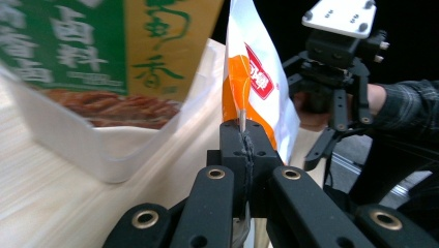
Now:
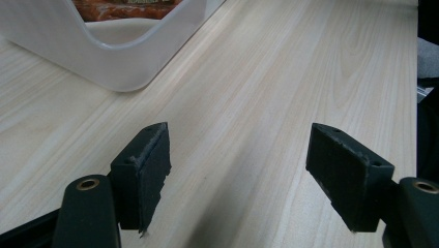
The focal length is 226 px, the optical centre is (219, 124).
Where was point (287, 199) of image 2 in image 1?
out of view
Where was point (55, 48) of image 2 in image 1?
[73, 152]
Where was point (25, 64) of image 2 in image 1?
[43, 157]
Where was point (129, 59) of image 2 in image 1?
[123, 165]
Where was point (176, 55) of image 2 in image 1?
[154, 155]
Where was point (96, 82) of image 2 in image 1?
[94, 174]
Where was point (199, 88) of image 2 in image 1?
[167, 181]
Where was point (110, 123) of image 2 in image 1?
[99, 206]
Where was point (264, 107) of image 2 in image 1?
hidden
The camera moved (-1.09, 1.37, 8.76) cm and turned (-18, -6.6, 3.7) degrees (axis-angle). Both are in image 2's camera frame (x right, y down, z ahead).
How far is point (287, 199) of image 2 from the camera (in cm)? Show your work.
In image 1: out of view, so can't triangulate
Depth ≈ 14.5 cm
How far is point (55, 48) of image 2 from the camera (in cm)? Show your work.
In image 1: (73, 152)
Lens distortion: small
Without the rotation = (73, 152) rotated by (18, 6.6, -3.7) degrees = (107, 89)
Shift in x = 107 − 55 = 52 px
Pixels from centre = 107 − 219 = -112 px
Depth = (focal length × move right − pixels from centre × move ahead) ÷ shift = (226 × (-1.09) − (-112) × 8.76) ÷ 52 = (-246.34 − (-981.12)) ÷ 52 = 734.78 ÷ 52 = 14.1 cm
